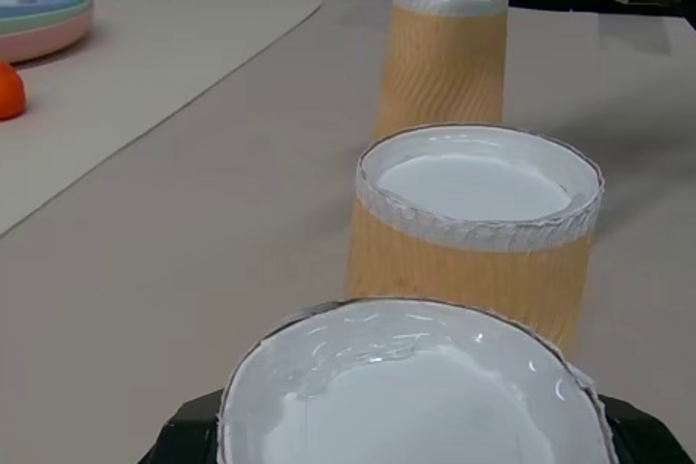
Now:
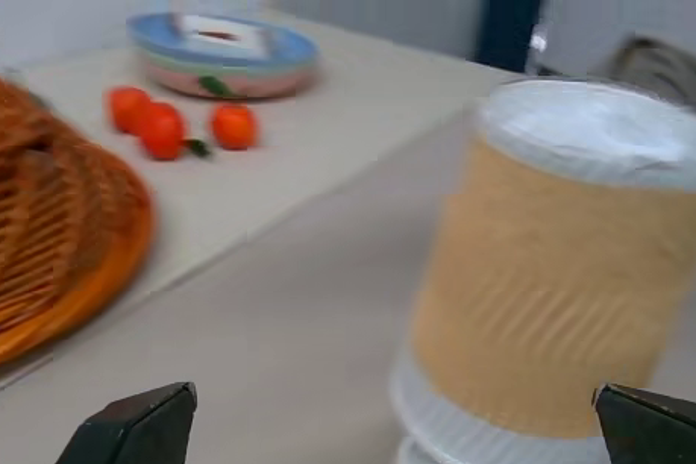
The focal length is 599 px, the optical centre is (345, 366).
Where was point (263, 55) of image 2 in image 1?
[10, 3]
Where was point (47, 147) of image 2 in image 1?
out of view
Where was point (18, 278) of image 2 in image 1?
out of view
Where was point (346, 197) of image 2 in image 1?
[152, 145]
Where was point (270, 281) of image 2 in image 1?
[63, 262]
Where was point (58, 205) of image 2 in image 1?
out of view
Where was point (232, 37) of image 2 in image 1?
out of view
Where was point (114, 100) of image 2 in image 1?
out of view
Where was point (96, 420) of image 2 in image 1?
on the gripper
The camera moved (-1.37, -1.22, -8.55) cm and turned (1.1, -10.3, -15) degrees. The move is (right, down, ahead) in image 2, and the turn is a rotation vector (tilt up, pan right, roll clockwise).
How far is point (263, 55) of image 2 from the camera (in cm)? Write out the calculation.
In image 1: (10, 3)
Lens distortion: too large to triangulate
Depth ≈ 57.2 cm
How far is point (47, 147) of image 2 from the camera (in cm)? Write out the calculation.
In image 1: out of view, so can't triangulate
Depth ≈ 30.8 cm
